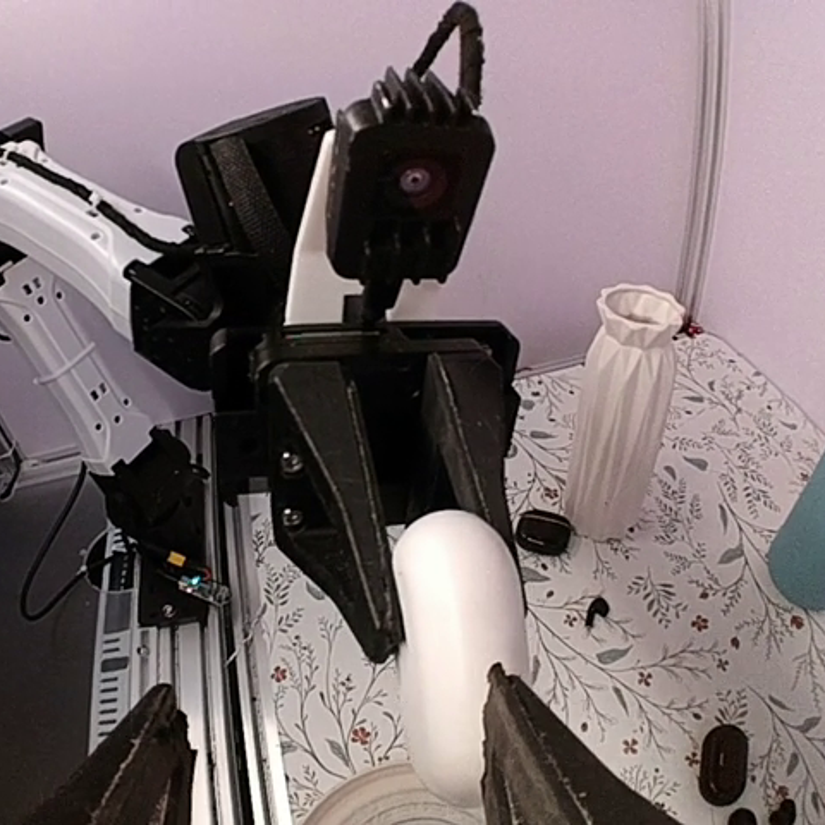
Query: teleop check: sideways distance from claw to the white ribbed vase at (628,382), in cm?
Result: Right by 22.9 centimetres
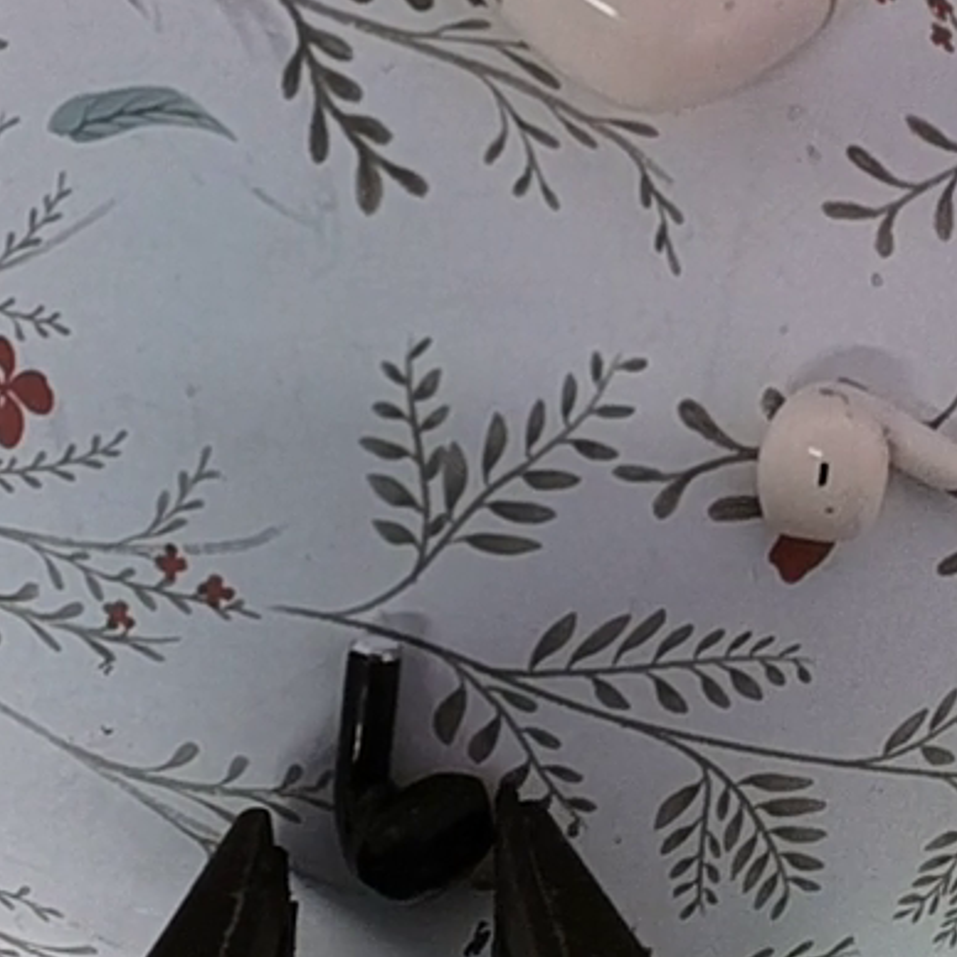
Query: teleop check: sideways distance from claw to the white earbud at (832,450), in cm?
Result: Right by 4.6 centimetres
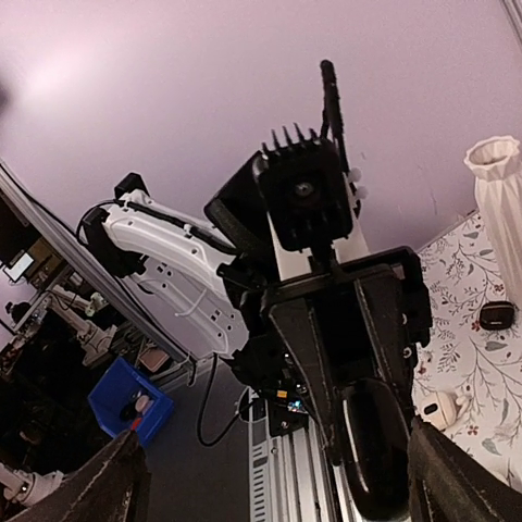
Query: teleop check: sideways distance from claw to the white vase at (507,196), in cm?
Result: Right by 26.0 centimetres
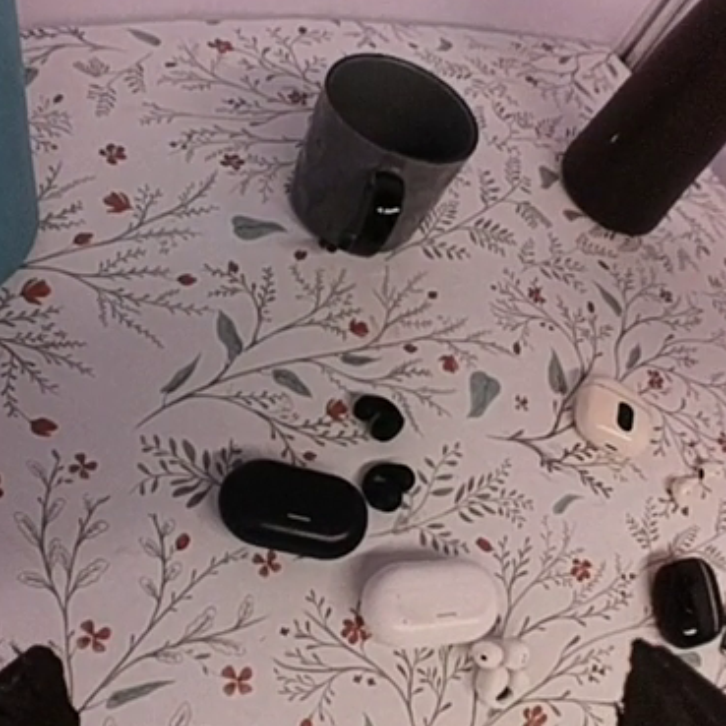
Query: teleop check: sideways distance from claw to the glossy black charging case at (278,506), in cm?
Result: Left by 2.9 centimetres
